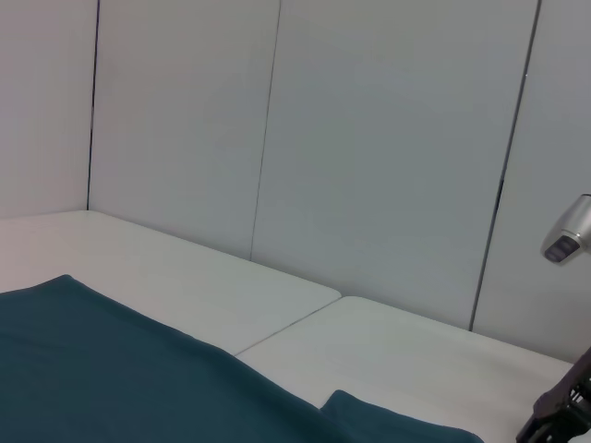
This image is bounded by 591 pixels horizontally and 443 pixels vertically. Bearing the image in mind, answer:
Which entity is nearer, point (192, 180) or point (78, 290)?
point (78, 290)

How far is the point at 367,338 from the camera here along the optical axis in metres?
0.734

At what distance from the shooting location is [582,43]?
71.6 cm

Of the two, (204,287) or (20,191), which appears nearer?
(204,287)

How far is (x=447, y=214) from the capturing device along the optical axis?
0.823m

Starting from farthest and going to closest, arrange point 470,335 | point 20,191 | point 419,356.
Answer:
point 20,191
point 470,335
point 419,356

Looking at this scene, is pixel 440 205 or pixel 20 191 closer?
pixel 440 205

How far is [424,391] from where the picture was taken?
24.19 inches

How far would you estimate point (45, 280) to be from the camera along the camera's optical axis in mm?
766

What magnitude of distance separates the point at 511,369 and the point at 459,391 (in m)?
0.119

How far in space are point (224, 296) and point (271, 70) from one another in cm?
39.0

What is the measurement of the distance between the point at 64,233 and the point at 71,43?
361 mm

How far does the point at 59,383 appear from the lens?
0.522 meters

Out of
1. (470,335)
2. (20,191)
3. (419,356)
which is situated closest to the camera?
(419,356)

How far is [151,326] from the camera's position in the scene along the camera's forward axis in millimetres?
659

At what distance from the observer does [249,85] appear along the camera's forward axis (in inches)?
37.85

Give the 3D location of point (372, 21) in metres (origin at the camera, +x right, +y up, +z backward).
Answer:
(0.124, 0.304, -0.845)

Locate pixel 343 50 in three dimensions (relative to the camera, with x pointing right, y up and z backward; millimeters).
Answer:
(84, 270, -872)

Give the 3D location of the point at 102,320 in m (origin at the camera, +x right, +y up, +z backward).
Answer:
(-0.217, -0.112, -0.661)

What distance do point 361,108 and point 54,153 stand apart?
59.5cm

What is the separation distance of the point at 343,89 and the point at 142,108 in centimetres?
41.4

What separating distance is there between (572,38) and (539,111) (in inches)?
3.78

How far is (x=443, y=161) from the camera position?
0.816m
